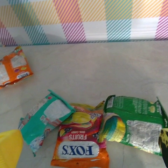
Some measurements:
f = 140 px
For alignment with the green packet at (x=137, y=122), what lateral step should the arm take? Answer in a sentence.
It comes to 11 cm to the right.
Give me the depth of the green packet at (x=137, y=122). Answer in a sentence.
That's 31 cm.
